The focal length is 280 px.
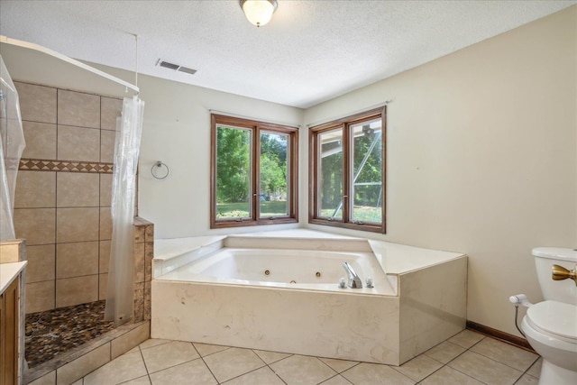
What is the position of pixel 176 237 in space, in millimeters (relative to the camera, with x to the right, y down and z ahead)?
(-1204, 483, 2969)

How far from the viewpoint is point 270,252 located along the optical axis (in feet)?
9.48

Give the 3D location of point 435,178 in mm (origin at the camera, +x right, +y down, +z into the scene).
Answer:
(1310, -129, 2475)

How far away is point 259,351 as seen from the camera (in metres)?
1.89

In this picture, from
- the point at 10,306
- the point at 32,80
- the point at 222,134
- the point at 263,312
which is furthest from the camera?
the point at 222,134

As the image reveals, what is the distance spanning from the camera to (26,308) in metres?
2.18

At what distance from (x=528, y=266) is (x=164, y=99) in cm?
345

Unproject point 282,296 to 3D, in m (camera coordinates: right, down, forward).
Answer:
(-0.04, 0.70, 1.88)

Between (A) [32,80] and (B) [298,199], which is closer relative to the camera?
(A) [32,80]

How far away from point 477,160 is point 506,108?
411 mm

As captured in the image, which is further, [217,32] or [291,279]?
[291,279]

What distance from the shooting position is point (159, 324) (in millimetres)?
2014

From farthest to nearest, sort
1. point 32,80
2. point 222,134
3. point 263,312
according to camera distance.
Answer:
point 222,134 > point 32,80 > point 263,312

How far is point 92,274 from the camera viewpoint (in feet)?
8.09

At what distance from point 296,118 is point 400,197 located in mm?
1849

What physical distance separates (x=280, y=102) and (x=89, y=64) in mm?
2048

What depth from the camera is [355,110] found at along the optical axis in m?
3.18

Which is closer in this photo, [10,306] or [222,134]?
[10,306]

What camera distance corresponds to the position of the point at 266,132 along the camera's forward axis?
3.67 m

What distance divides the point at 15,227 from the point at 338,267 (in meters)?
2.74

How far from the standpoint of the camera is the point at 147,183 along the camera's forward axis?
2.80 m

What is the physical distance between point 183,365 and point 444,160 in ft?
8.26

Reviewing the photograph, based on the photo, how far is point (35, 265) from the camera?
88.4 inches
